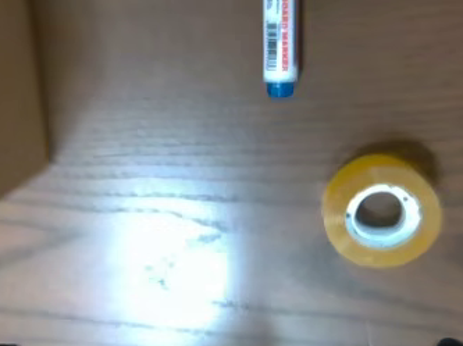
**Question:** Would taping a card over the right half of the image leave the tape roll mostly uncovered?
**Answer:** No

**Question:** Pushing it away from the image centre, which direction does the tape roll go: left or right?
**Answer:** Right

